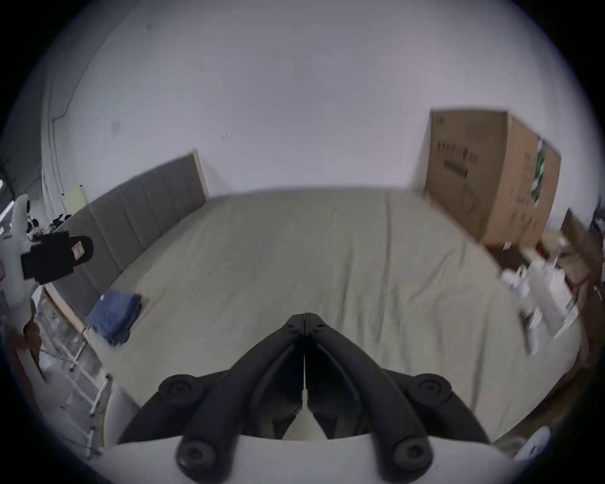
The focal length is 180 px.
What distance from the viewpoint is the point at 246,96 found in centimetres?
79.0

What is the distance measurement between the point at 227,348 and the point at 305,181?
0.979m

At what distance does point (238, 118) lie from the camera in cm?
87.9

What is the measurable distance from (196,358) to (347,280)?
388 mm

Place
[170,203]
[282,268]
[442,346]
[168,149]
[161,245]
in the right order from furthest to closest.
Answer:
[168,149] > [170,203] > [161,245] > [282,268] > [442,346]

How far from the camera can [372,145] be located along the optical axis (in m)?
0.865

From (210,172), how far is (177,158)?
27.8 cm

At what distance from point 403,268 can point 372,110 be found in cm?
85.2

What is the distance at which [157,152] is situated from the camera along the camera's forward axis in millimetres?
1051

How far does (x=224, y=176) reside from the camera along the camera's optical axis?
112.2 cm

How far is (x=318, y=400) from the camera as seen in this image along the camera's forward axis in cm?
6.8

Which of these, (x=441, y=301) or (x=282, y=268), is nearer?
(x=441, y=301)

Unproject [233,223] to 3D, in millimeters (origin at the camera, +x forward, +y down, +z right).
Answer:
(759, -86, -310)

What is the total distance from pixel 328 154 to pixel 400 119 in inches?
18.59

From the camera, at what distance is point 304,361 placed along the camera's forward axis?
0.083 m

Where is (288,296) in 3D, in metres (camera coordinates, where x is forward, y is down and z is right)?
(0.405, 0.126, -0.033)

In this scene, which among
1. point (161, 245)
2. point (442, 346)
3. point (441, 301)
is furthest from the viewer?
point (161, 245)

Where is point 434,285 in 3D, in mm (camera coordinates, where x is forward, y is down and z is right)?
(366, 109, 335)

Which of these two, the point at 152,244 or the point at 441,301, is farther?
the point at 152,244

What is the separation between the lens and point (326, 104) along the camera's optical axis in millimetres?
775

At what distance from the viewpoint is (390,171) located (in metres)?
0.929

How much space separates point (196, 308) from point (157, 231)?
0.677m

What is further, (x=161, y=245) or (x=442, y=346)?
(x=161, y=245)
